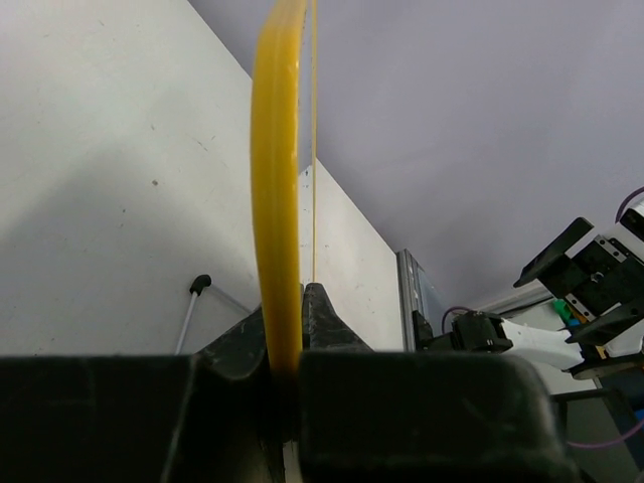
(1) Tell me the distance from the viewpoint to the surface at (x=189, y=75). Answer in a sentence.
Solution: The camera is 52.9 cm from the surface at (x=189, y=75).
(2) Tell me the distance from the viewpoint to the surface at (x=249, y=59). Answer in a sentence.
Solution: The camera is 71.7 cm from the surface at (x=249, y=59).
(3) Tell me the distance from the viewpoint to the surface at (x=427, y=153). Answer in a sentence.
Solution: The camera is 80.1 cm from the surface at (x=427, y=153).
(4) Tell me the distance from the viewpoint to the surface at (x=510, y=468). Answer in a sentence.
Solution: The camera is 2.9 cm from the surface at (x=510, y=468).
